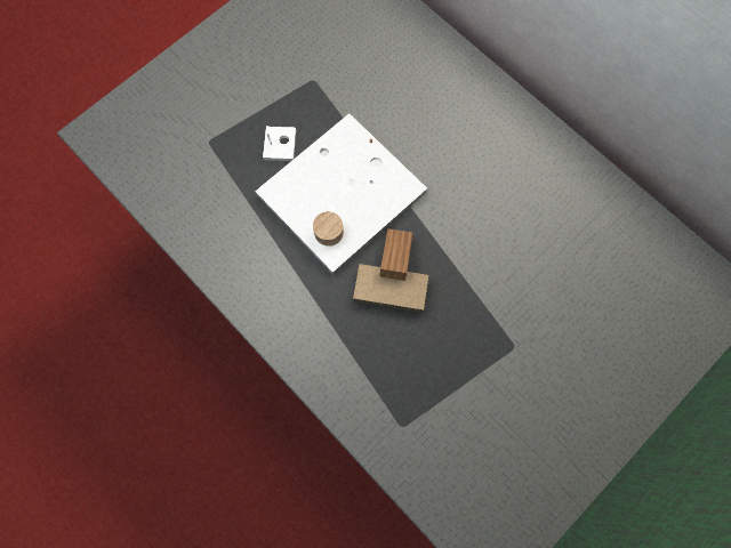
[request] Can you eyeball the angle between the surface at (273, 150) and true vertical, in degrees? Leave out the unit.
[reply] 89
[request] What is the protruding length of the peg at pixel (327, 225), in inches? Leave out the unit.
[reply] 1.3
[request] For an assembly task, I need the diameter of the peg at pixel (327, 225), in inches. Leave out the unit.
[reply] 1.9
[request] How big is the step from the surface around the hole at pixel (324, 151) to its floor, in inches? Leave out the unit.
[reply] 0.5
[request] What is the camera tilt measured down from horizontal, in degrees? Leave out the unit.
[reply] 74
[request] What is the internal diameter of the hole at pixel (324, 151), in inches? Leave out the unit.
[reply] 0.7
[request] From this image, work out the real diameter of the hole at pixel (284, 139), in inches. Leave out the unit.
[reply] 0.7
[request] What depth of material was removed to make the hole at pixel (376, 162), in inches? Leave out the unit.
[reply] 0.3
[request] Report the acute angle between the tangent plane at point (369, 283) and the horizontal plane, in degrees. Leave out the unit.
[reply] 0
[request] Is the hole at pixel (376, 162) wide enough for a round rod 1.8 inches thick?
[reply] no
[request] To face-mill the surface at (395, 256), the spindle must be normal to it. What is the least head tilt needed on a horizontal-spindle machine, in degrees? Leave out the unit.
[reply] 69
